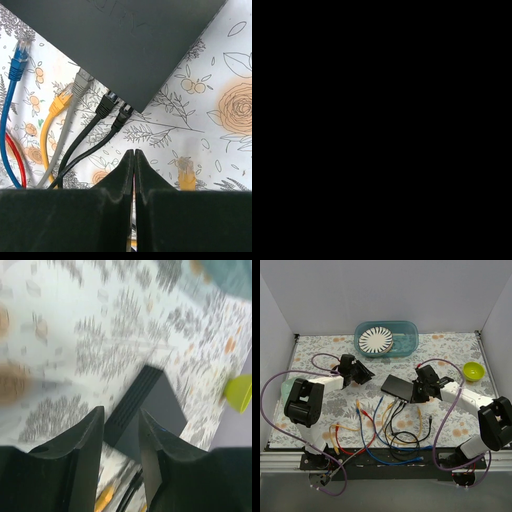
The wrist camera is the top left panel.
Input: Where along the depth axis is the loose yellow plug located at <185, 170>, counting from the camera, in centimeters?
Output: 19.3 cm.
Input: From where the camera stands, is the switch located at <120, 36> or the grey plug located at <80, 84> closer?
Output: The switch.
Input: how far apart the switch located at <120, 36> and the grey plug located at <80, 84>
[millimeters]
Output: 64 mm.
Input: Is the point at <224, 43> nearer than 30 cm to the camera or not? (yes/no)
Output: Yes.
